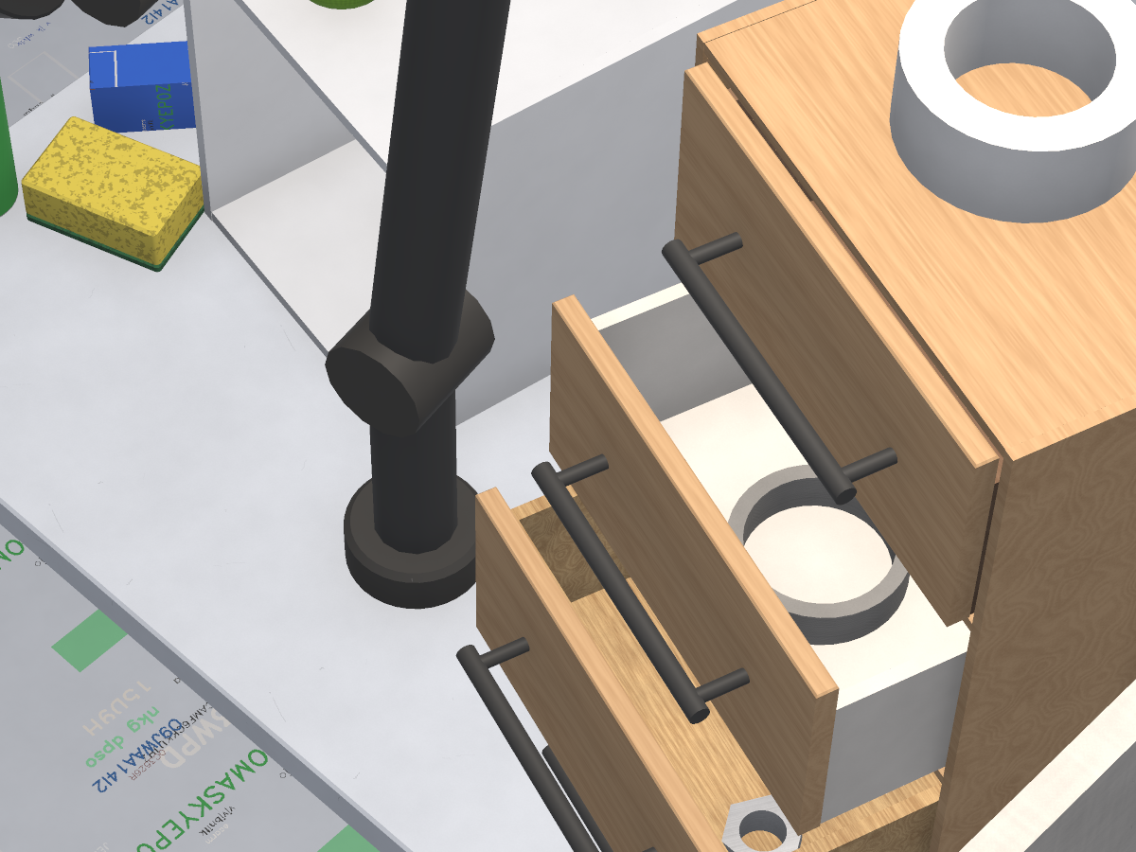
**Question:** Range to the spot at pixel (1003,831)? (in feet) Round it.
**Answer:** About 5 ft

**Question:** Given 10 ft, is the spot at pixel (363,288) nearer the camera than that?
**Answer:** Yes

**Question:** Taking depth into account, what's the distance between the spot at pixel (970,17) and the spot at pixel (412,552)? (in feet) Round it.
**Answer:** About 2 ft

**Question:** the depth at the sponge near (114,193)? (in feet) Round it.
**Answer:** About 7 ft

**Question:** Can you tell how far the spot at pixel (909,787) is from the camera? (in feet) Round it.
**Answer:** About 6 ft

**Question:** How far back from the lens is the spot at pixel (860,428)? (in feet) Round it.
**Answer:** About 5 ft

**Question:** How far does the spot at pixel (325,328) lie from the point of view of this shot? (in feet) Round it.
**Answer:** About 7 ft

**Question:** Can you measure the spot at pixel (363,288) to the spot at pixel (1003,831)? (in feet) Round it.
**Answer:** About 3 ft

